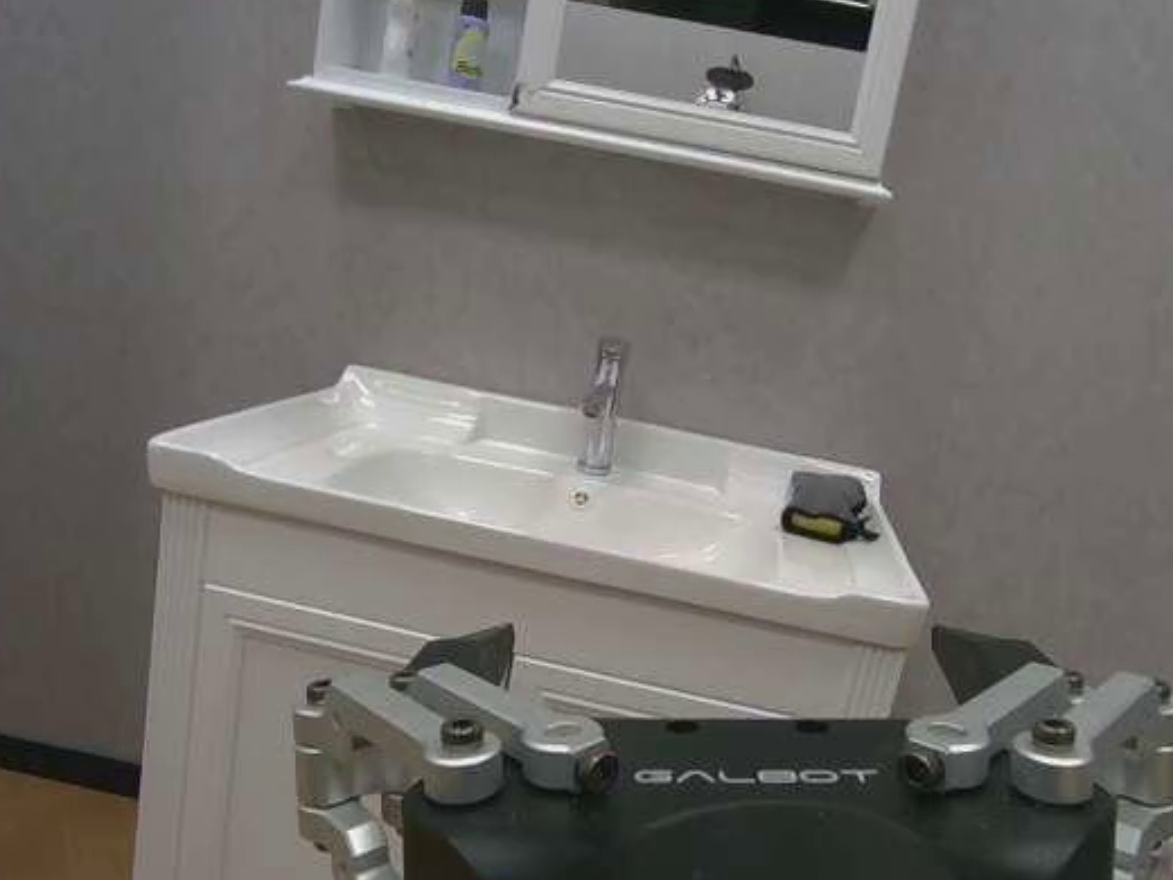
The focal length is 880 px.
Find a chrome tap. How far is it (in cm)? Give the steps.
Position in the image: (598, 405)
Endpoints: (591, 475), (610, 338)
Apparent size = √((610 - 591)² + (475 - 338)²) = 138 px
True size ≈ 19.3 cm
Distance from the camera = focal length · true size / apparent size = 880 · 19.3 / 138 = 123.1 cm
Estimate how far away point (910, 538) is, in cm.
127.9
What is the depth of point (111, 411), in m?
1.368
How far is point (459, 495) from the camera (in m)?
1.179
